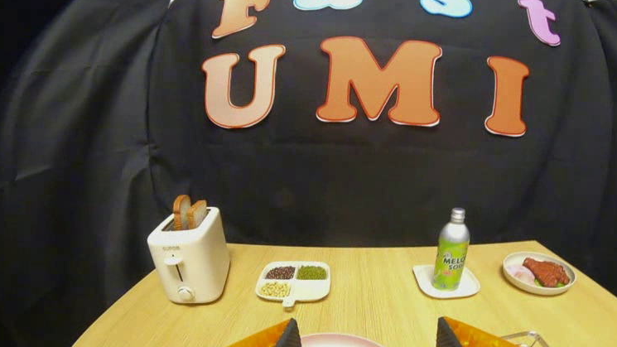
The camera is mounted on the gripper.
distance from the table seen at x=378, y=301 to the soda bottle seen at x=451, y=249	18.1 cm
viewer distance to the toaster seen at x=190, y=257	43.5 cm
proximity winner the bean tray seen at x=294, y=281 vs the soda bottle seen at x=451, y=249	the soda bottle
the table seen at x=378, y=301 depth estimate	44.8 cm
